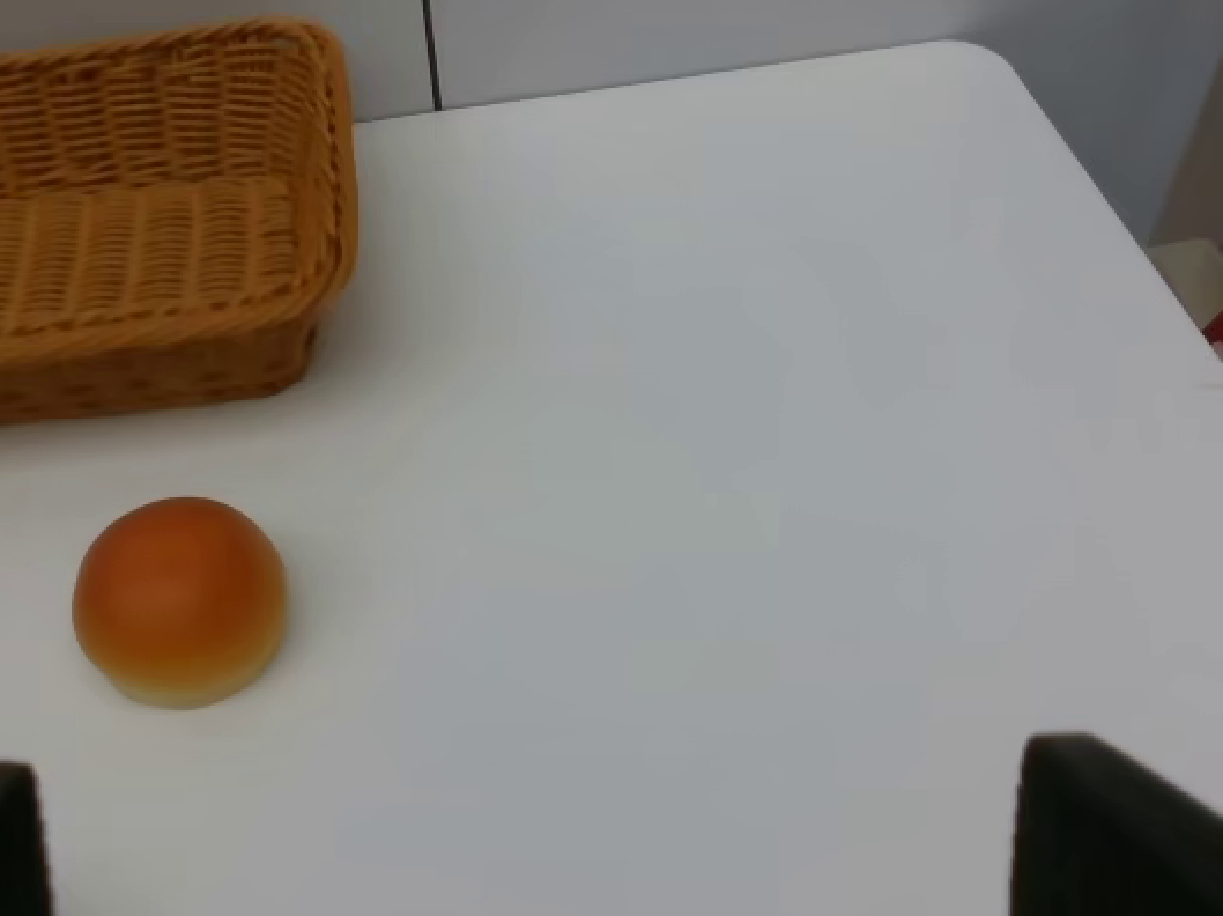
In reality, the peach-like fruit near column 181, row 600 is 7 cm wide.
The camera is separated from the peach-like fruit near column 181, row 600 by 42 cm.
